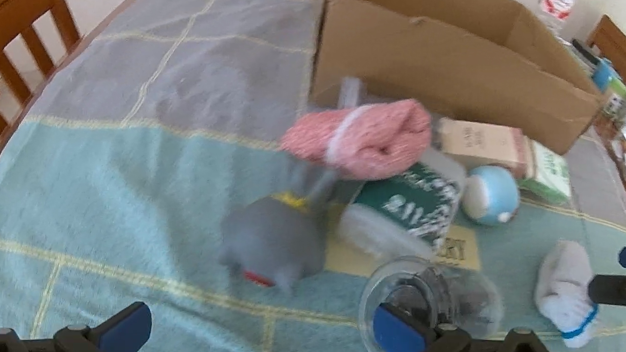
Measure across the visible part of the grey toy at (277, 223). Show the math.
Actual size ≈ 5.4 cm
Endpoints: (226, 216), (321, 230)
Apparent size = √((321 − 226)² + (230 − 216)²) = 96 px
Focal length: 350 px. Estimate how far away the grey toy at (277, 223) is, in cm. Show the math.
Distance = focal length × actual size ÷ apparent size = 350 × 5.4 ÷ 96 = 19.7 cm
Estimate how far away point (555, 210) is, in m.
0.248
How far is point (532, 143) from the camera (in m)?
0.232
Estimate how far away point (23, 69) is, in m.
1.425
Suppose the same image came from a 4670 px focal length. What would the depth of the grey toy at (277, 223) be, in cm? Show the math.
Distance = focal length × actual size ÷ apparent size = 4670 × 5.4 ÷ 96 = 262.7 cm
